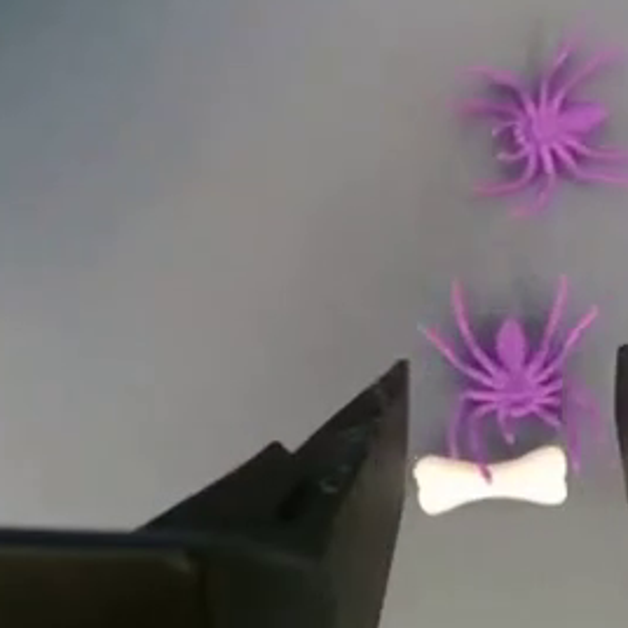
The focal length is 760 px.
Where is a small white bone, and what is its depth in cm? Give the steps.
Position in the image: (528, 479)
Edges: (419, 486), (566, 474)
Span in pixels = √((566 − 419)² + (486 − 474)²) = 147 px
Physical span ≈ 2.4 cm
Depth = focal length × physical span / span in pixels = 760 × 2.4 / 147 = 12.4 cm
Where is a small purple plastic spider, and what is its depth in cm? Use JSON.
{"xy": [549, 118], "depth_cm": 12.5}
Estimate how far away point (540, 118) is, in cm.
12.4
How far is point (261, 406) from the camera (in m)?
0.126
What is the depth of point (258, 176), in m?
0.125
